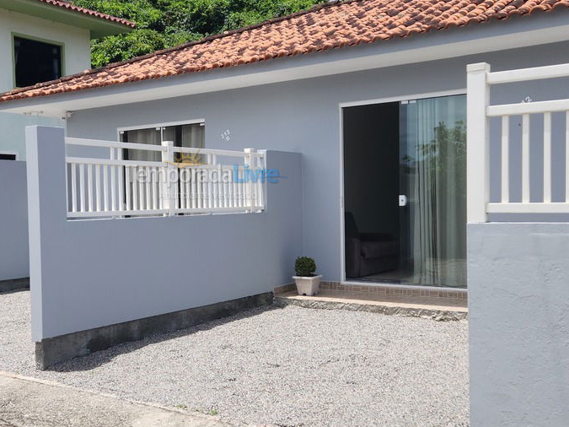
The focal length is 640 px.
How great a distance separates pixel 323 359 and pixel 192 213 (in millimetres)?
2425

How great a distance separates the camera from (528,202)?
3.39 meters

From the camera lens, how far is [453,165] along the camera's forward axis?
25.8 feet

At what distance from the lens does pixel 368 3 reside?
10339mm

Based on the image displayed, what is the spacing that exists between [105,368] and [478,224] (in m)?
3.47

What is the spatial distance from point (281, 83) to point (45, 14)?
8.57 metres

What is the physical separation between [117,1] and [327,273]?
2542 cm

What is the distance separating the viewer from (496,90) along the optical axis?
7.66 meters

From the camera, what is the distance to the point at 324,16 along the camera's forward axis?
416 inches

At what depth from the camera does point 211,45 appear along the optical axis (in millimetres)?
10975

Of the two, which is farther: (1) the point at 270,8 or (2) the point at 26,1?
(1) the point at 270,8

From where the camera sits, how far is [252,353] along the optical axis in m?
5.90

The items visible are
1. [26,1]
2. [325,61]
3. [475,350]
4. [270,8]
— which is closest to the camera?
[475,350]

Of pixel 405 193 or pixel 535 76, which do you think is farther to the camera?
pixel 405 193

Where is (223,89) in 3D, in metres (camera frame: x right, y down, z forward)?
(-0.91, -1.84, 9.47)

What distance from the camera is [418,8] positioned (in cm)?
880

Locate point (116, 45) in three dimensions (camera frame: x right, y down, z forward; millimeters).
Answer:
(-6963, -6947, 26084)

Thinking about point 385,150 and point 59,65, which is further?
point 59,65

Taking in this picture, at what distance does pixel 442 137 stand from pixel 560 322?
4953 millimetres

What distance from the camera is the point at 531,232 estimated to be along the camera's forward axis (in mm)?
3278

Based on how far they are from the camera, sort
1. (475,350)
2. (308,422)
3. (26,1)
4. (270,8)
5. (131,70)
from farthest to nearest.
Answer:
(270,8), (26,1), (131,70), (308,422), (475,350)

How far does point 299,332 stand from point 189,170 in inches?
84.5

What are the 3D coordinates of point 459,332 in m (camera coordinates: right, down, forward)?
(1.73, 1.19, 6.70)
